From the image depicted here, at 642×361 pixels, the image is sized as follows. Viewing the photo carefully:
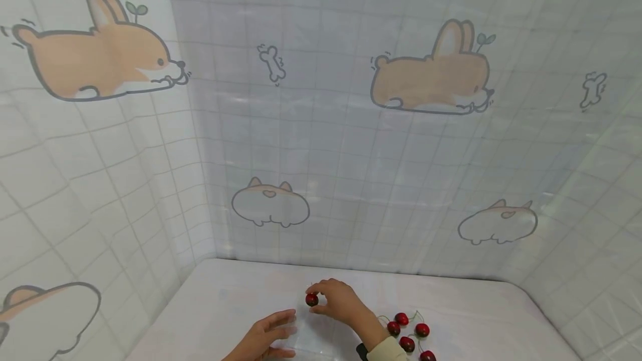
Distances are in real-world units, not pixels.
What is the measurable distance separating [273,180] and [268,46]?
31.3cm

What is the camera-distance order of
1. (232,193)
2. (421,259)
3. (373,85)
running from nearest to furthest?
(373,85) < (232,193) < (421,259)

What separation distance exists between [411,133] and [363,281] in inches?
20.05

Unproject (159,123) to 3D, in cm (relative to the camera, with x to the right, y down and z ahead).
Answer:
(-33.8, -13.3, 50.1)

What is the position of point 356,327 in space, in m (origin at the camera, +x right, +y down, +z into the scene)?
(0.071, 0.325, 0.465)

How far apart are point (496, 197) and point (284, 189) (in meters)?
0.521

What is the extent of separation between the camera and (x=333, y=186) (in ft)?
1.907

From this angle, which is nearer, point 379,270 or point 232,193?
point 232,193

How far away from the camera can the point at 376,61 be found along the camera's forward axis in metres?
0.428

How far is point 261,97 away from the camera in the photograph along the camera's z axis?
0.484 m

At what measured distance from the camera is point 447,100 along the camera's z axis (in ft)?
1.464

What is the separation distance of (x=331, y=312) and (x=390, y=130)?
448 millimetres

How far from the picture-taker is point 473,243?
2.098 ft

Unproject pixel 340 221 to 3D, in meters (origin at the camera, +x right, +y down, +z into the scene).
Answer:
(0.055, 0.124, 0.639)

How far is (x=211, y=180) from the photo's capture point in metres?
0.627

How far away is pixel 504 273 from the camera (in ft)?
2.264

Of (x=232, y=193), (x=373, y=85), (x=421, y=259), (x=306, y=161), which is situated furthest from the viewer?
(x=421, y=259)

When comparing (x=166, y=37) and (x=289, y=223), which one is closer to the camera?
(x=166, y=37)

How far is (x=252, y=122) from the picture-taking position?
51.4cm

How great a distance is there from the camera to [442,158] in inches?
20.05

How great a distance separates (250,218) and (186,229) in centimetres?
18.6

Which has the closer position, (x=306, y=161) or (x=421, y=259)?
(x=306, y=161)

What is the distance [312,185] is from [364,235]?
0.746 ft
